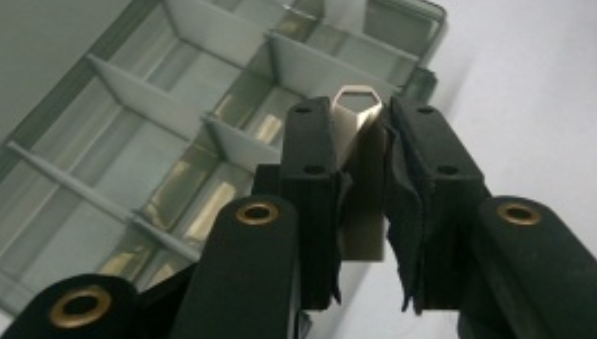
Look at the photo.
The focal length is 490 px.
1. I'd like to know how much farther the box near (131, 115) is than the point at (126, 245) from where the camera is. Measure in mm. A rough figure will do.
42 mm
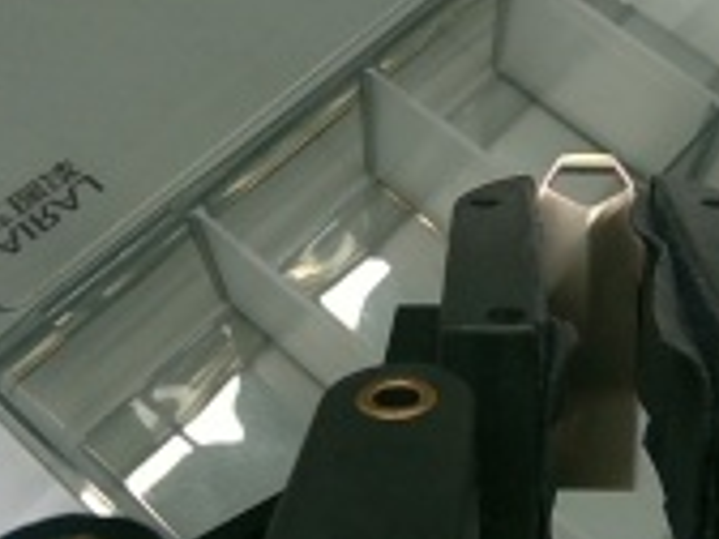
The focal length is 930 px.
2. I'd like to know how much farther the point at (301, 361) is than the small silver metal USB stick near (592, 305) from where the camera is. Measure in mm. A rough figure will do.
121 mm
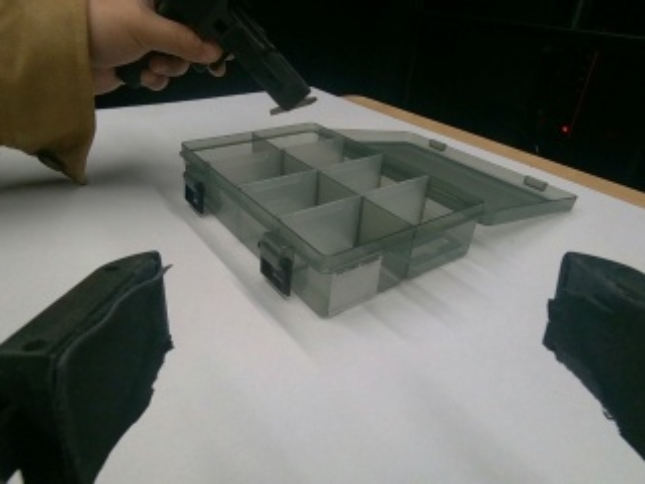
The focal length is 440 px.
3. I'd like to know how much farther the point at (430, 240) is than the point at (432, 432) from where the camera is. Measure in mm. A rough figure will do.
74 mm
